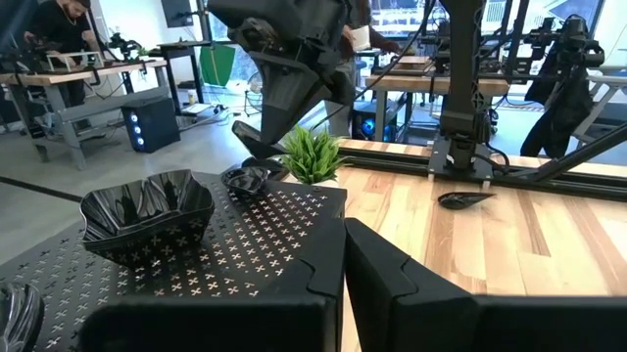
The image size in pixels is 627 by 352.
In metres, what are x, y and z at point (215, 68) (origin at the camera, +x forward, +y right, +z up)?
(4.897, -1.556, 1.711)

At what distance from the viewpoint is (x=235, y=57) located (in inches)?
191.69

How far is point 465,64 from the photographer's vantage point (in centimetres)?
54.5

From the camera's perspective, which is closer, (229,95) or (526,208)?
(526,208)

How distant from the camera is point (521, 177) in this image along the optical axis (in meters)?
0.634

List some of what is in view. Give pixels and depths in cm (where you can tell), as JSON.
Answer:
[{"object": "black perforated metal stand", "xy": [246, 245], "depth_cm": 25.5}, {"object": "glossy black roundish dish", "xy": [15, 313]}]

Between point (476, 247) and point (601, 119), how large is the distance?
236.6cm

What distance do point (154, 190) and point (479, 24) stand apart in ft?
1.759

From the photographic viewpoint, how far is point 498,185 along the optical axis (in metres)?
0.647

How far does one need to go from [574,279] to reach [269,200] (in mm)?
411

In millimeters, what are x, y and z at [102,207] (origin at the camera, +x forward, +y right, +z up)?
(263, -178, -24)

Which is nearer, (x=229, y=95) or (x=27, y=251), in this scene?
(x=27, y=251)

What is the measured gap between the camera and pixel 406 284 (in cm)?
6.2

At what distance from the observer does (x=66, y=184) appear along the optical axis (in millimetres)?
2742

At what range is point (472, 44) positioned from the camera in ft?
1.706

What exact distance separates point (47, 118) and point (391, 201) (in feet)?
12.749

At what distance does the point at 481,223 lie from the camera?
531 millimetres

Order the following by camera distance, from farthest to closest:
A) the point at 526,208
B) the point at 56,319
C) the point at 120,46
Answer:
1. the point at 120,46
2. the point at 526,208
3. the point at 56,319
